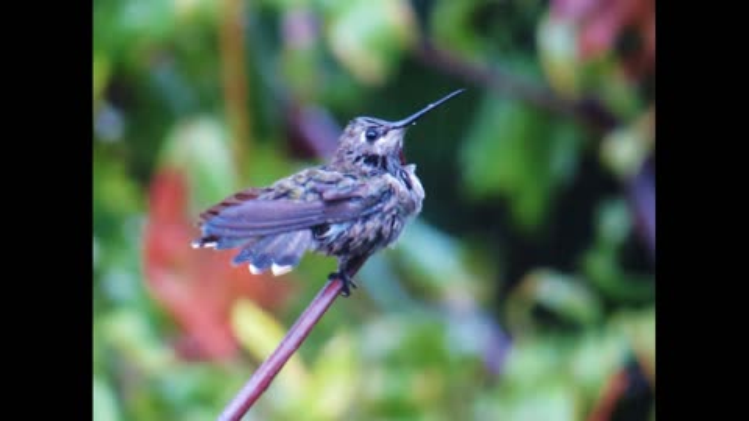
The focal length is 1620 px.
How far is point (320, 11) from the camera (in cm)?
55.4
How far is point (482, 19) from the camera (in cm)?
58.5
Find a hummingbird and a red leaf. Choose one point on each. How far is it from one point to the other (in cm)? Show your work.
Hummingbird: at (326, 205), depth ≈ 39.1 cm
Red leaf: at (195, 275), depth ≈ 54.3 cm
Difference across the image ≈ 5.4 cm
Depth difference = 54.3 - 39.1 = 15.2 cm
Distance = √(difference across the image² + depth difference²) = √(5.4² + 15.2²) = 16.1 cm
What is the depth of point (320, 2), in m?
0.55
